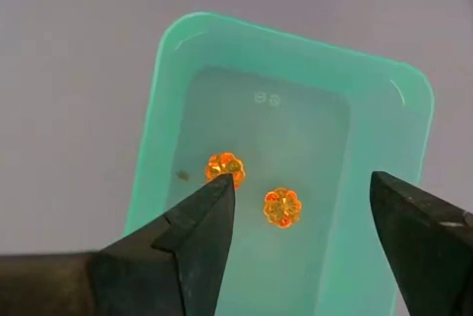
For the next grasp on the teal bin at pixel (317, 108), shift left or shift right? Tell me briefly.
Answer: Going by the photo, right.
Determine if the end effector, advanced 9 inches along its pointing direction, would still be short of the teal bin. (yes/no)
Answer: No.
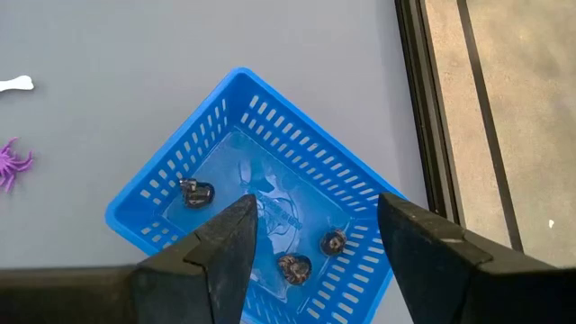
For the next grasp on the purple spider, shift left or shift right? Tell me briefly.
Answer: Going by the photo, left.
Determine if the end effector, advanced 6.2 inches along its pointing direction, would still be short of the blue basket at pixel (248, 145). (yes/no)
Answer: No.
